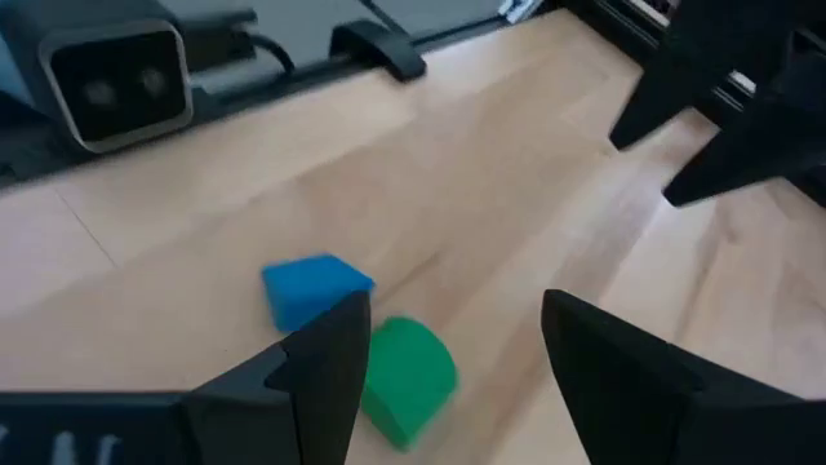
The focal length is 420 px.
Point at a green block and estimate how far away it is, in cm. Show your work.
Pixel: (411, 368)
Endpoints: (370, 417), (435, 336)
Span in the image = √((435 - 370)² + (417 - 336)²) = 104 px
Actual span ≈ 3.4 cm
Distance from the camera = focal length × actual span / span in the image = 420 × 3.4 / 104 = 13.7 cm
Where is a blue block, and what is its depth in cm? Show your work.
Pixel: (307, 283)
Endpoints: (270, 301), (364, 275)
Span in the image = √((364 - 270)² + (301 - 275)²) = 98 px
Actual span ≈ 3.4 cm
Distance from the camera = focal length × actual span / span in the image = 420 × 3.4 / 98 = 14.6 cm
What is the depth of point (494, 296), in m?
0.188
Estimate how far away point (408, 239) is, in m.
0.190
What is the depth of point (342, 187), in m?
0.194
